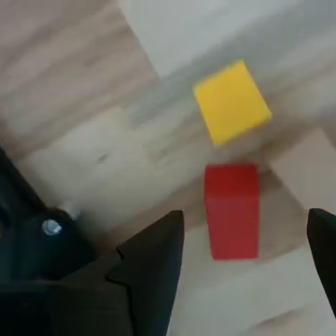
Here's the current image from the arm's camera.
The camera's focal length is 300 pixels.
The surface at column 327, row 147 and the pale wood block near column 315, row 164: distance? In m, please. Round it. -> around 0.01 m
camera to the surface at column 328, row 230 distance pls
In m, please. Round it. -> around 0.08 m
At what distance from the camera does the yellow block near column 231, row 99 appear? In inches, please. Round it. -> around 6 in
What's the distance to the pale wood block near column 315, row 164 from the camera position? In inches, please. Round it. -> around 7 in
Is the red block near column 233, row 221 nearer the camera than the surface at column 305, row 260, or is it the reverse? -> the red block near column 233, row 221
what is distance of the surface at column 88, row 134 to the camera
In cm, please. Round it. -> around 19 cm
